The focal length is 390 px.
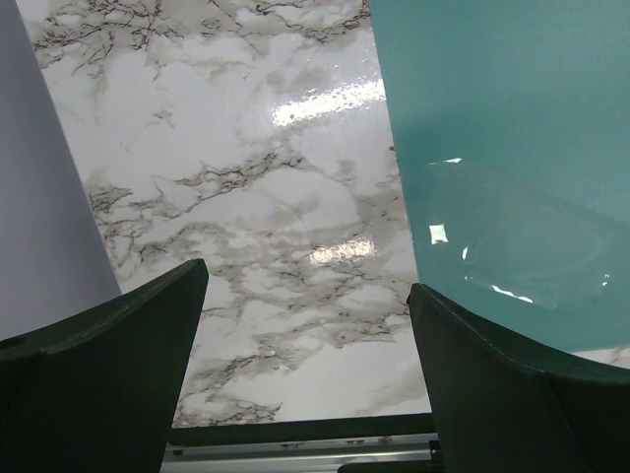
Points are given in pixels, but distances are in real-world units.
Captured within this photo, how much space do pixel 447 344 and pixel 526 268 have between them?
20.5 centimetres

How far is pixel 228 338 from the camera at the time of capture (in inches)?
13.10

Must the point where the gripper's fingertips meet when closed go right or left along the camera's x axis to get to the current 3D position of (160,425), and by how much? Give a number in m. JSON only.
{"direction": "left", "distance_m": 0.040}

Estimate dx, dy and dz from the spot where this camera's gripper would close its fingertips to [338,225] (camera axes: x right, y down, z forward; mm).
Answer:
(22, -31, 139)

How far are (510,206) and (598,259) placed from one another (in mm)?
72

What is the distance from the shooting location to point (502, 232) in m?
0.270

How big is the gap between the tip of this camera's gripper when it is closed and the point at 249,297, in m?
0.178

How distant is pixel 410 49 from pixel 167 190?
204 mm

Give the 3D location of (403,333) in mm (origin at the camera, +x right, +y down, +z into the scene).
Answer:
(68, 73, 306)

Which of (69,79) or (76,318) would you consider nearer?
(76,318)

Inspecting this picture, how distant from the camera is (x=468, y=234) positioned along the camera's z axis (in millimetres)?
275

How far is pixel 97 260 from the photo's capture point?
1.092 ft

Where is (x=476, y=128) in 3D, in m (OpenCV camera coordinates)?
(0.106, -0.075, 0.254)

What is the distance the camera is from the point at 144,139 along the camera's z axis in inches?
11.51

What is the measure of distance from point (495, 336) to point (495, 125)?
204mm

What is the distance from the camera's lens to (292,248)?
299 millimetres

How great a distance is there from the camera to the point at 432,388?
120 millimetres

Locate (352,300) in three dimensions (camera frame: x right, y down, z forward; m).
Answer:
(0.028, 0.046, 0.304)

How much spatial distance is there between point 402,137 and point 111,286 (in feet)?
0.899

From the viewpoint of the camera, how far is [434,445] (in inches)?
13.23

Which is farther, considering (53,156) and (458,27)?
(53,156)

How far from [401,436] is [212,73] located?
33.2 cm

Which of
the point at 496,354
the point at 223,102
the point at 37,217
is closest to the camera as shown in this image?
the point at 496,354

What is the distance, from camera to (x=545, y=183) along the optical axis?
257mm

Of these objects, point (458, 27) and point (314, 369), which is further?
point (314, 369)

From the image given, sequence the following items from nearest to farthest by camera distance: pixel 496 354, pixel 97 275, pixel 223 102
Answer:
1. pixel 496 354
2. pixel 223 102
3. pixel 97 275

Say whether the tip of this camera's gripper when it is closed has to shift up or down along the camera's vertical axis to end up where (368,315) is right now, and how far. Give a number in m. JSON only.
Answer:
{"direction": "down", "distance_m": 0.040}
